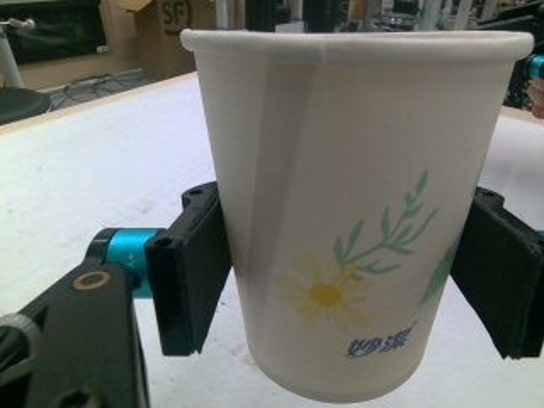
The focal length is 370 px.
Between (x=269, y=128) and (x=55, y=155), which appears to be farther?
(x=55, y=155)

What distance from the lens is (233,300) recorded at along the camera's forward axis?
0.211 meters

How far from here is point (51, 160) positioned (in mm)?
340

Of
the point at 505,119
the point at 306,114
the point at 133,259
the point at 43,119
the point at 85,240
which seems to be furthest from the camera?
the point at 505,119

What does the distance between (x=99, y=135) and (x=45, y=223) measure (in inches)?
5.74

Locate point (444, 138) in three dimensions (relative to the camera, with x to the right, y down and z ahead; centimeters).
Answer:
(3.0, -1.1, 6.2)

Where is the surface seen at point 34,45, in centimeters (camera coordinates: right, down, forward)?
(-142.1, -95.8, 234.3)

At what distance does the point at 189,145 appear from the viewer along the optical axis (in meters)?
0.372

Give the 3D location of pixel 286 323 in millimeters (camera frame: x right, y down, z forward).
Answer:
(3, 28, 85)

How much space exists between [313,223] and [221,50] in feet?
0.116

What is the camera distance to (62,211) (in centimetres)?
27.9

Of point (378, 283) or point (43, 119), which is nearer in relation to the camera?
point (378, 283)

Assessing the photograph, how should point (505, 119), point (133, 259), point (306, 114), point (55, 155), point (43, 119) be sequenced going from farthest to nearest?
1. point (505, 119)
2. point (43, 119)
3. point (55, 155)
4. point (133, 259)
5. point (306, 114)

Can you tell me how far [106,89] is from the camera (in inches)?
96.94

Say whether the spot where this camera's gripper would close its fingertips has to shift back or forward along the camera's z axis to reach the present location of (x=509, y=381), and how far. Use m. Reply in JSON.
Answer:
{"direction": "forward", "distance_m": 0.057}

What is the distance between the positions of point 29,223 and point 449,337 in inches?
10.93

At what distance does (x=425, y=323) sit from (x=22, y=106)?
47.14 inches

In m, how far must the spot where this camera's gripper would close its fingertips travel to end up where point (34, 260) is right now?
0.207

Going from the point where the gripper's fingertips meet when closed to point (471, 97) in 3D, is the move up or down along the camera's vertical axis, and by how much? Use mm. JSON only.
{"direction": "up", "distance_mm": 25}

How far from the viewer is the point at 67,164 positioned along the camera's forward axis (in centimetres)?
33.7

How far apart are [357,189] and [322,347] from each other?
4.0cm

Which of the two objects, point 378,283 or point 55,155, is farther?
point 55,155

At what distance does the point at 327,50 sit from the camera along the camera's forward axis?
55 millimetres

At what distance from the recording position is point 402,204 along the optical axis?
0.067 m

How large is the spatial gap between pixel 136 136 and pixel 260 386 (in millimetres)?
294

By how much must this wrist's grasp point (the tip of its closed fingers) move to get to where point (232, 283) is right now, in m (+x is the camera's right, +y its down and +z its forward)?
(-0.043, 0.039, 0.110)

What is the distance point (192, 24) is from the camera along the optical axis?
2.533 metres
